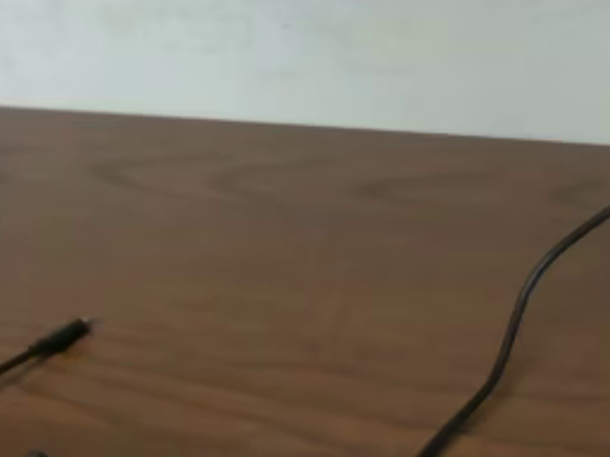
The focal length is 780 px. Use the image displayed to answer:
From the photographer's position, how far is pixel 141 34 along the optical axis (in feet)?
2.146

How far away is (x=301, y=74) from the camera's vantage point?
2.071 feet

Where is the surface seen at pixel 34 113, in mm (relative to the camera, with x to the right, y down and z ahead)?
(-227, -99, 717)

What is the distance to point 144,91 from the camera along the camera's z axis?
0.679 meters

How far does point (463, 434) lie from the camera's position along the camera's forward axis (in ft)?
1.081

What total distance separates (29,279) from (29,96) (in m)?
0.288

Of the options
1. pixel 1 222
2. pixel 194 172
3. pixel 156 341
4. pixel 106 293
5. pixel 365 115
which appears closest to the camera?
pixel 156 341

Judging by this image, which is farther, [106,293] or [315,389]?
[106,293]

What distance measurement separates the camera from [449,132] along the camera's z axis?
0.620 meters

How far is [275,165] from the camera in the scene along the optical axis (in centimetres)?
58.8

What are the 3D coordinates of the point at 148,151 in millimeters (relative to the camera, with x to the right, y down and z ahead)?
(-116, -59, 628)

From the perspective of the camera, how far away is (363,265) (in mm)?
457

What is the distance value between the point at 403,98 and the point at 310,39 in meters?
0.085

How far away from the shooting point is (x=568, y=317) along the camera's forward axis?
394 mm

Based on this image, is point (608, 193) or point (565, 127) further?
point (565, 127)

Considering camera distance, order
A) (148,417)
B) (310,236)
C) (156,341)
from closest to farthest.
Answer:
(148,417) → (156,341) → (310,236)

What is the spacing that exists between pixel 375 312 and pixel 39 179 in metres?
0.297

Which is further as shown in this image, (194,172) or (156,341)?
(194,172)

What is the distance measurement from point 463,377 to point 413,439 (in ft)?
0.157

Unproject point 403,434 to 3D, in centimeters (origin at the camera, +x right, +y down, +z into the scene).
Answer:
(4.4, 9.0, 33.3)

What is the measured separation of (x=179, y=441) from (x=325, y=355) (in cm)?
8.1

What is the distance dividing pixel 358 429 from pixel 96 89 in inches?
17.73

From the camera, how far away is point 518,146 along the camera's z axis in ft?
1.940
